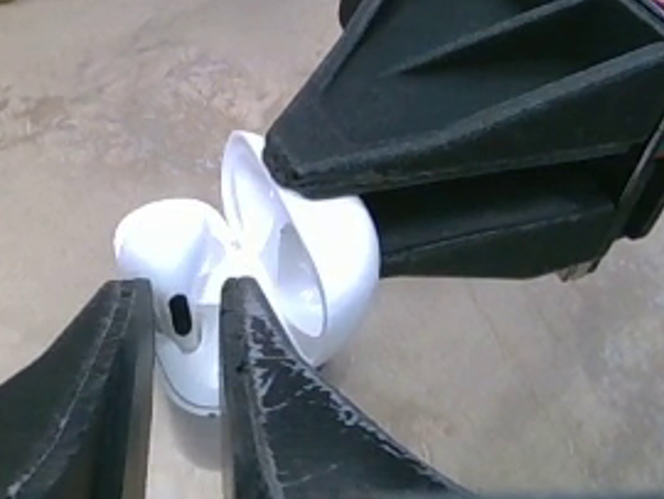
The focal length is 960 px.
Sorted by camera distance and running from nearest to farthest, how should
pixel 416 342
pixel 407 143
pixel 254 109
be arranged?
pixel 407 143 < pixel 416 342 < pixel 254 109

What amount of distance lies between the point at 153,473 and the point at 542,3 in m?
0.166

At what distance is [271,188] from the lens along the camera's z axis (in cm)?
15.5

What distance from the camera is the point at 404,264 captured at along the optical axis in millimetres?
181

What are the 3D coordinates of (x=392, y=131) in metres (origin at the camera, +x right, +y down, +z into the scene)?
(0.010, -0.020, 0.163)

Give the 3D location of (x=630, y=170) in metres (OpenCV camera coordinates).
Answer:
(0.059, -0.016, 0.197)

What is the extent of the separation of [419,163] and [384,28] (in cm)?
3.7

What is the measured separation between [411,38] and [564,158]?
3.7 cm

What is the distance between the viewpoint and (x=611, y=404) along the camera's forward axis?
1.105ft

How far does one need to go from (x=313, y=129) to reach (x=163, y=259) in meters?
0.034

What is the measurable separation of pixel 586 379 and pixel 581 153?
17.4 centimetres

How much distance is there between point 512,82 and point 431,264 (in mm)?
37

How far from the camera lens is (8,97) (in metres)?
0.363

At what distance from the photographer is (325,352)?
150 mm

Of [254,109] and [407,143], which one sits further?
[254,109]

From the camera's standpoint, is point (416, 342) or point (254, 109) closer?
point (416, 342)

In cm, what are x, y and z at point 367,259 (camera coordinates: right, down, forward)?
(0.5, 0.1, 14.9)

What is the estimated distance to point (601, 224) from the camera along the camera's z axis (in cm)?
20.3

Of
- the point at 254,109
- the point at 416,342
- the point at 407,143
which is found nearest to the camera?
the point at 407,143

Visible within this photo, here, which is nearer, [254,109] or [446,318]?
[446,318]

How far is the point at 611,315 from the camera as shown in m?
0.366

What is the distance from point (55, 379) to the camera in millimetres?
99

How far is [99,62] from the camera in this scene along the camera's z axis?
0.391m
